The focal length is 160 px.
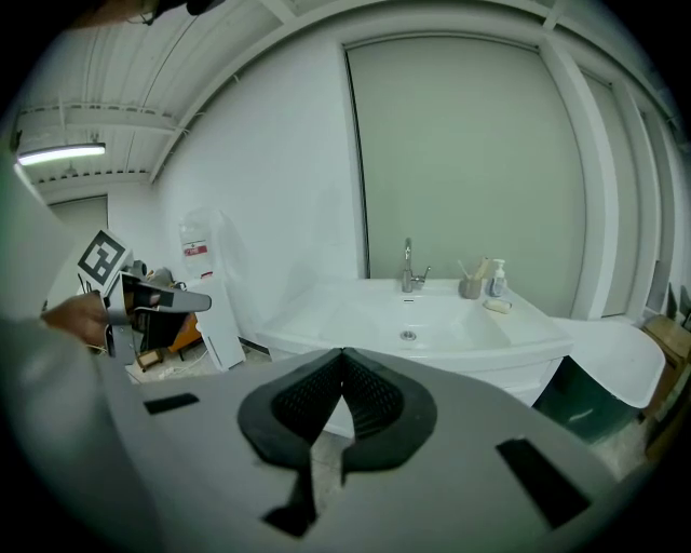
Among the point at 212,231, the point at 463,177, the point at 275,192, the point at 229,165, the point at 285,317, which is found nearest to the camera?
the point at 285,317

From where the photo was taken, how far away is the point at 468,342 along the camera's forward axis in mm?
495

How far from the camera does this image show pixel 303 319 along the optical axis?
1.894 feet

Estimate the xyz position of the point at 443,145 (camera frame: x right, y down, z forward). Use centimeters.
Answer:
(53.6, -69.5, 67.5)

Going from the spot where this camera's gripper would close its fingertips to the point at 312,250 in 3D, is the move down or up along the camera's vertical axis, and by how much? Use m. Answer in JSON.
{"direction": "up", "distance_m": 0.184}

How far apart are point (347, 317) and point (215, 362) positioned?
1.41 meters

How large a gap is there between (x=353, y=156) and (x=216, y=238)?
4.422 ft

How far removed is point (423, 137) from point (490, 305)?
90.6 cm

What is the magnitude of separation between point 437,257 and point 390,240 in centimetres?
28.8

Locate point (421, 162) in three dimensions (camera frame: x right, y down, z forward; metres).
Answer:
(0.419, -0.600, 0.743)

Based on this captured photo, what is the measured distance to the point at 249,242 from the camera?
43.68 inches

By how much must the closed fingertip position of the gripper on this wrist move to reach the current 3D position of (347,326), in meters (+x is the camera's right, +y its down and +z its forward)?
(0.016, 0.163, 0.521)

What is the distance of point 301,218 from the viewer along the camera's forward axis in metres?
0.90

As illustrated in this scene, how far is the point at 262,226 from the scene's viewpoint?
1.02 metres

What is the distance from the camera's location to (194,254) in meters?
1.02

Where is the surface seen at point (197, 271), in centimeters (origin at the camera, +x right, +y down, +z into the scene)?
(-120.6, -0.7, 106.2)

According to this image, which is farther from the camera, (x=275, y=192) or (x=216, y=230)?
(x=216, y=230)

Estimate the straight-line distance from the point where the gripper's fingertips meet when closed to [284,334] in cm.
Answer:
43.1

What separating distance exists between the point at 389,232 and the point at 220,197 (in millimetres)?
1397

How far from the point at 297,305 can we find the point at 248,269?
30.03 inches

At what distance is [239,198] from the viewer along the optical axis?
104.6 centimetres

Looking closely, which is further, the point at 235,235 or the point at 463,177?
the point at 235,235

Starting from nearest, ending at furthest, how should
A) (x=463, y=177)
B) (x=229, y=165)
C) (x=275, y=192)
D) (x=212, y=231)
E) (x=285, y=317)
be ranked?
(x=285, y=317) → (x=463, y=177) → (x=275, y=192) → (x=229, y=165) → (x=212, y=231)

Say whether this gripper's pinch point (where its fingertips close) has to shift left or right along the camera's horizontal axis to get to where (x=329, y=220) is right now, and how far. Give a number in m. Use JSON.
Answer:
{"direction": "left", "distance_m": 0.074}

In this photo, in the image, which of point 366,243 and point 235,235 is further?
point 235,235

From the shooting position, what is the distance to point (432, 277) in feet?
2.87

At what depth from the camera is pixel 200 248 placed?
41.24 inches
